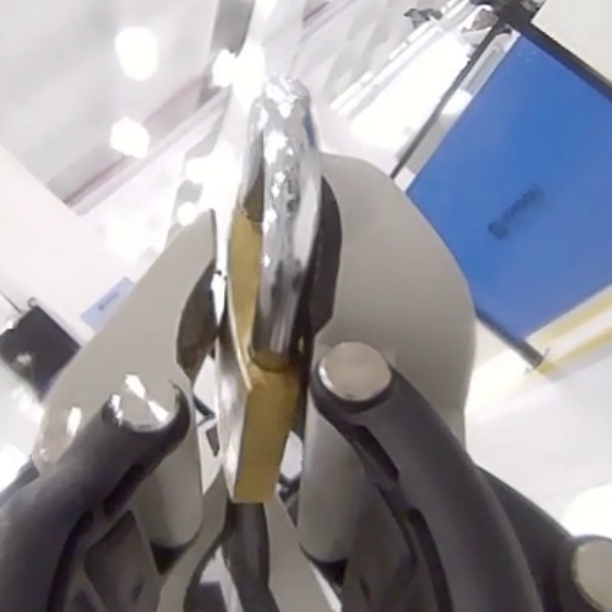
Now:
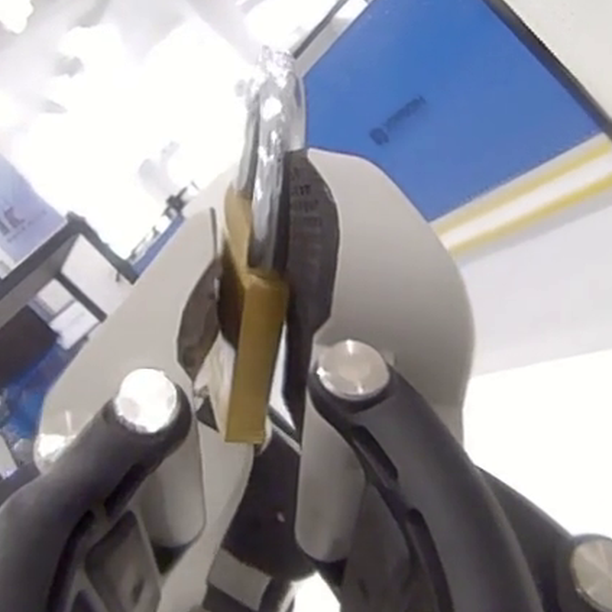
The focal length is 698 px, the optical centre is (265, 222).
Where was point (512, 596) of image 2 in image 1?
on the gripper
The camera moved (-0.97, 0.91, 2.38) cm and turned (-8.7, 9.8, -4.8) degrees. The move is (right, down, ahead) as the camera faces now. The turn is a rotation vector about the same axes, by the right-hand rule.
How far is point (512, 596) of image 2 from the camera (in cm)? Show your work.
Match in image 1: it moves with the camera, so can't triangulate
Depth by eye ≈ 7.1 cm
